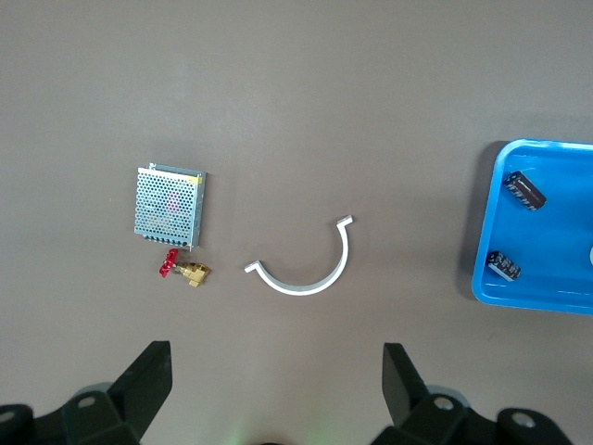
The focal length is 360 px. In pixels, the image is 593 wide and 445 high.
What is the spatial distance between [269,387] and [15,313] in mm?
506

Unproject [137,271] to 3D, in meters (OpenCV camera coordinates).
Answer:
(-0.292, 0.081, 0.646)

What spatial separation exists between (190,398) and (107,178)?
17.36 inches

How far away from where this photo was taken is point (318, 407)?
678mm

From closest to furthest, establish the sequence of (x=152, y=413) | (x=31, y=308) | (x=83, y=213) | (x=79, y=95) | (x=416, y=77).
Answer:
(x=152, y=413), (x=416, y=77), (x=79, y=95), (x=83, y=213), (x=31, y=308)

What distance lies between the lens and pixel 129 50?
1.861 ft

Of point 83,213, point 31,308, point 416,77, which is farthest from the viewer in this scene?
point 31,308

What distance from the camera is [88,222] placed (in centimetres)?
63.4

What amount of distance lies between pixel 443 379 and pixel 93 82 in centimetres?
79.2

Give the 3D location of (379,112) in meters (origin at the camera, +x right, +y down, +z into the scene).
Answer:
(0.125, -0.178, 0.560)

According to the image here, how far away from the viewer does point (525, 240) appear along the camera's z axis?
58.4cm

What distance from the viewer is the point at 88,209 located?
24.73 inches

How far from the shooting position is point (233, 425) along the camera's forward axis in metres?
0.701

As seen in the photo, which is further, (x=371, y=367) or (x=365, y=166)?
(x=371, y=367)

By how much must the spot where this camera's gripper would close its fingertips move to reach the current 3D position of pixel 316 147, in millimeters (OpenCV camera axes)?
(38, -189, 414)

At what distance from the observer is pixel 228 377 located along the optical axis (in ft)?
2.228

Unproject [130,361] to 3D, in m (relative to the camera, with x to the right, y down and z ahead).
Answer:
(-0.326, 0.259, 0.687)

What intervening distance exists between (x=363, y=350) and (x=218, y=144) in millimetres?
441

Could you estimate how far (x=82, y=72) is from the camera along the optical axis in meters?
0.579

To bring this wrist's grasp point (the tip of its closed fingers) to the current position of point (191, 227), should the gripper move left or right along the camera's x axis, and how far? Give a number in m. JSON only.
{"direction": "left", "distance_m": 0.167}

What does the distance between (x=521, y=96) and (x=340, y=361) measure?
52.7cm

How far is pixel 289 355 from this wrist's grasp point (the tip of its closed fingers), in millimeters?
526

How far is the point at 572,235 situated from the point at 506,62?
296 mm

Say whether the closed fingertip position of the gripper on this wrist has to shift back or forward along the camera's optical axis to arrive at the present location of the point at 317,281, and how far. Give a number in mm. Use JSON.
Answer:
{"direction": "forward", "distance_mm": 461}

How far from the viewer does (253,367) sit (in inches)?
26.39

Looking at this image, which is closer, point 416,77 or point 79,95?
point 416,77
